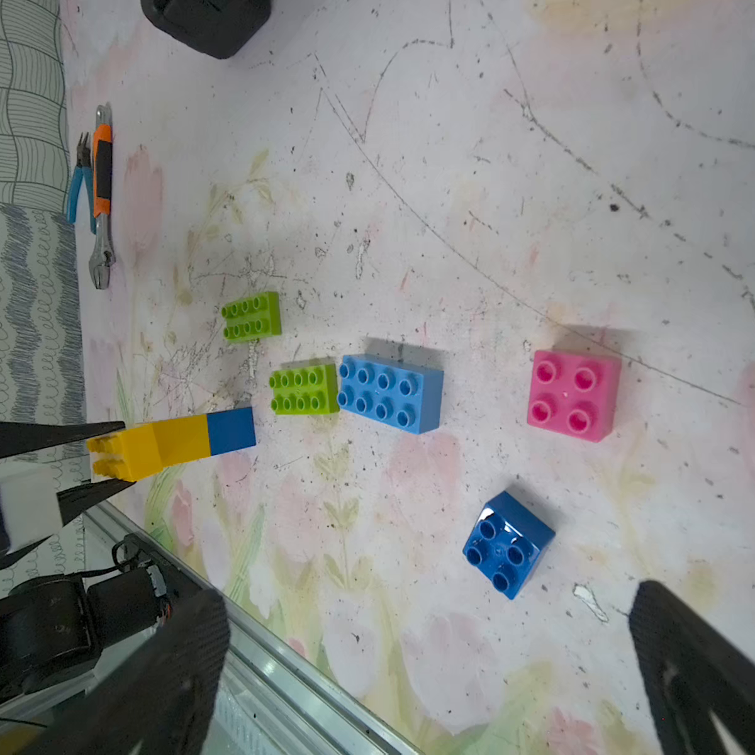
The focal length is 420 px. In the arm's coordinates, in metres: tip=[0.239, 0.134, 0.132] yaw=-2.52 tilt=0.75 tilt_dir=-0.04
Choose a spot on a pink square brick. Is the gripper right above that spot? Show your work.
Pink square brick: pixel (574, 381)
Going straight down, the gripper lands at: (585, 482)
Error right in the image ≈ 0.002 m
Error up in the image ≈ 0.044 m
Image right, in the arm's axes = (cos(yaw), sin(yaw)) = (cos(-2.52), sin(-2.52)) = (-0.813, -0.582)
Image up, in the arm's axes = (-sin(yaw), cos(yaw)) = (0.582, -0.813)
Move = error right × image right + error up × image up = 0.002 × (-0.813, -0.582) + 0.044 × (0.582, -0.813) = (0.024, -0.037) m
Target = tip + move = (0.239, 0.134) + (0.024, -0.037) = (0.263, 0.097) m
Length of the move = √(0.024² + (-0.037)²) = 0.044 m
Lined up (within 0.02 m)? 0.044 ≥ 0.02, so no
